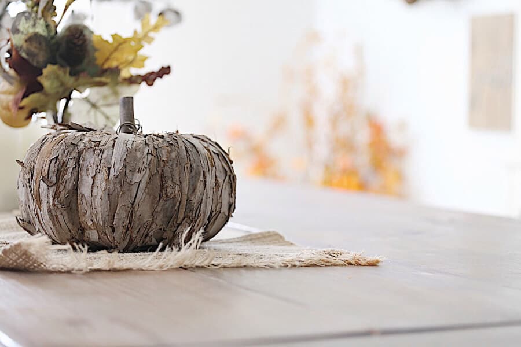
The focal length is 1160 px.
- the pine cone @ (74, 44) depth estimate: 49.5 inches
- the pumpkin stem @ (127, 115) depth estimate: 44.2 inches
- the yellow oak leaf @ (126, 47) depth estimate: 50.0 inches
